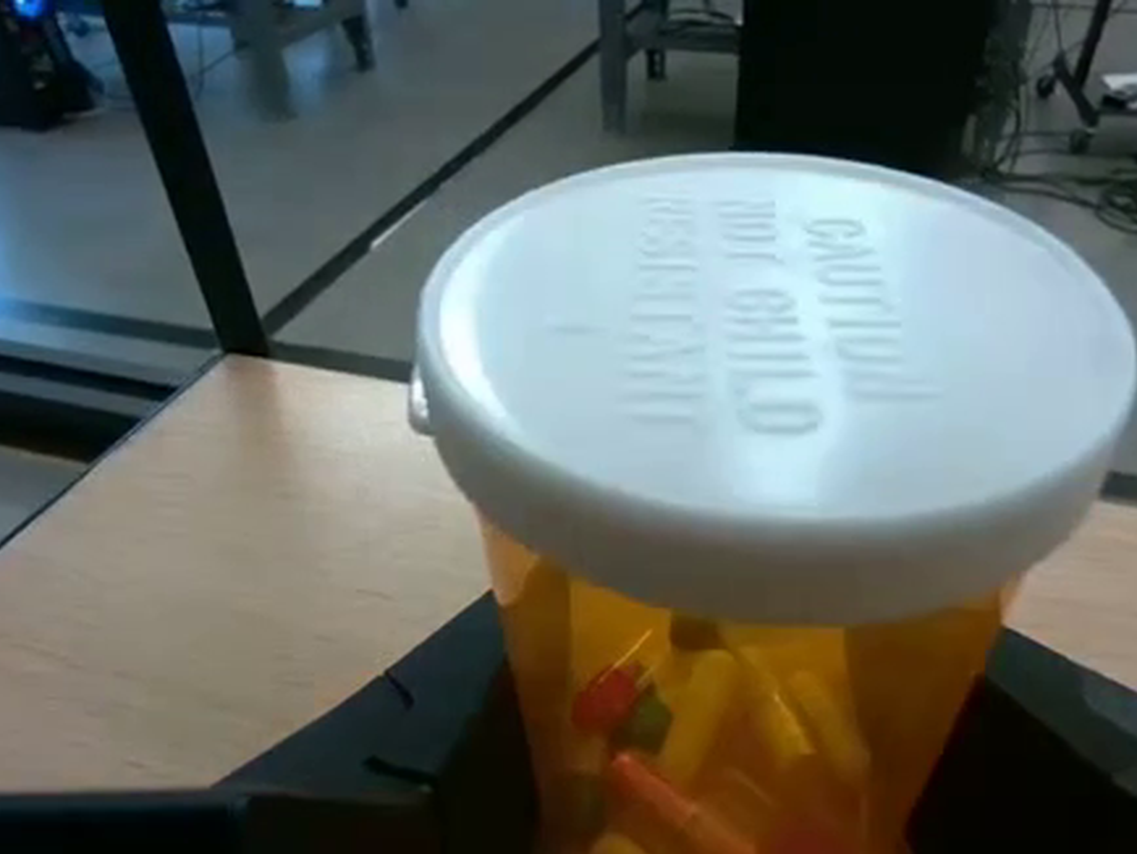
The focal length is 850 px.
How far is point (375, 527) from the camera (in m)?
0.125
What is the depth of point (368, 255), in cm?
208.0
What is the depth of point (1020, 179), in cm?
250.3
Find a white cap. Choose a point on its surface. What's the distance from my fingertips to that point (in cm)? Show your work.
Where the fingertips would meet: pixel (726, 610), depth ≈ 10.9 cm
White cap: pixel (782, 365), depth ≈ 4.5 cm
Forward = object depth − fingertip depth = 4.5 − 10.9 = -6.4 cm
Right of the fingertips ≈ -0.3 cm
Down from the fingertips ≈ -2.4 cm
Straight-line distance = √(forward² + right² + down²) = √((-6.4)² + (-0.3)² + (-2.4)²) = 6.8 cm
